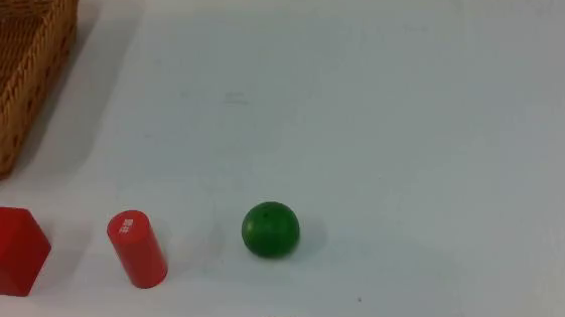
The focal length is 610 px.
**Determine the physical width of the green ball at (270, 229).
A) 0.08 m
B) 0.04 m**
B)

**How far from the upright red cylinder at (137, 249) is the green ball at (270, 229)?
A) 0.09 m
B) 0.06 m
C) 0.14 m
D) 0.21 m**
A)

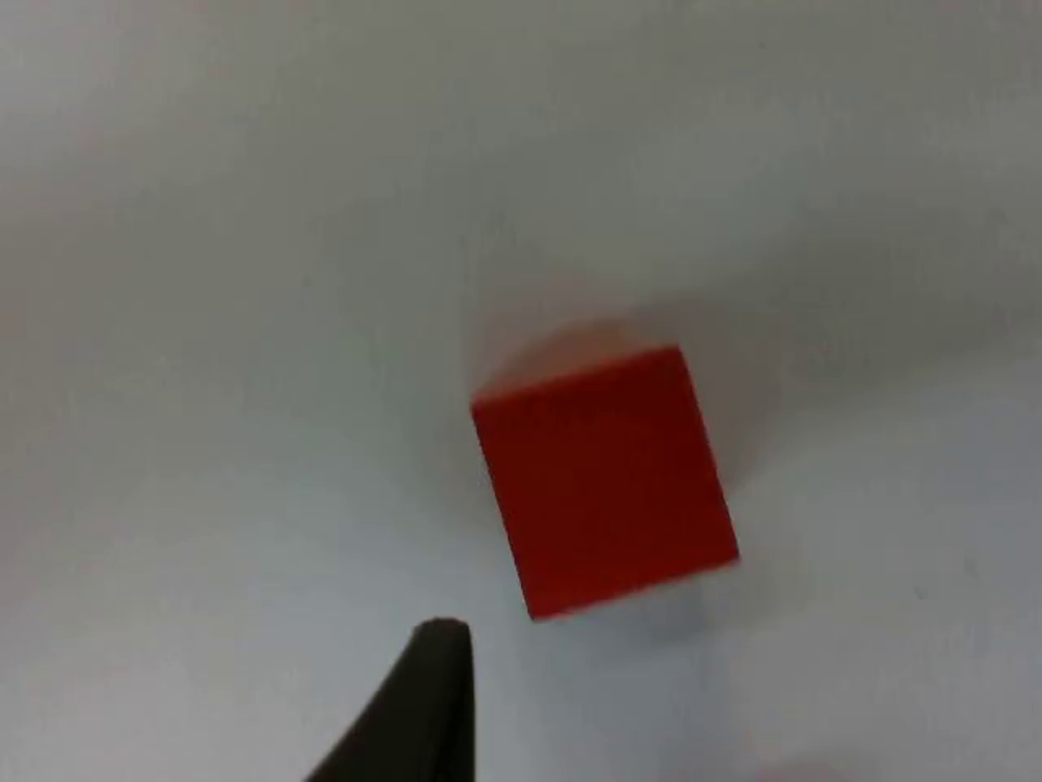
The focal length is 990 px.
**Determine the physical width of the cube at (603, 483).
A) 0.08 m
B) 0.05 m
C) 0.03 m**
B)

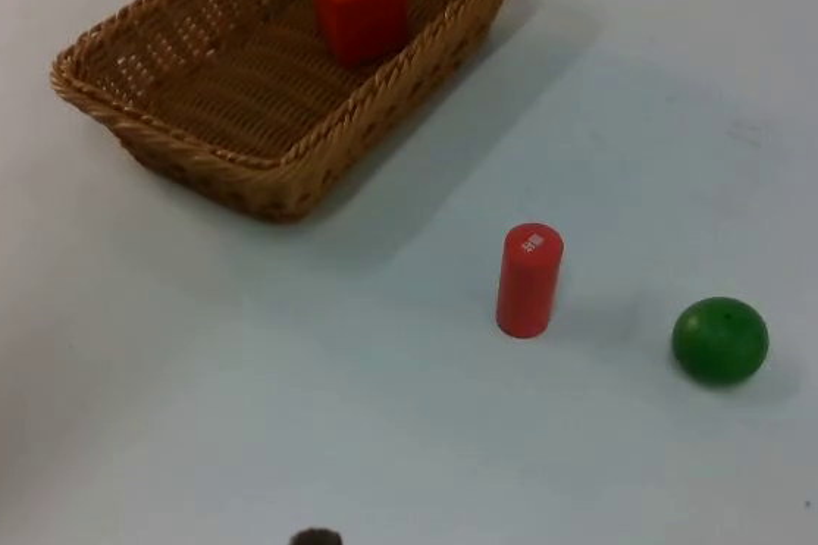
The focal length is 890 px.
**Determine the physical width of the cylinder at (526, 281).
A) 0.06 m
B) 0.03 m**
B)

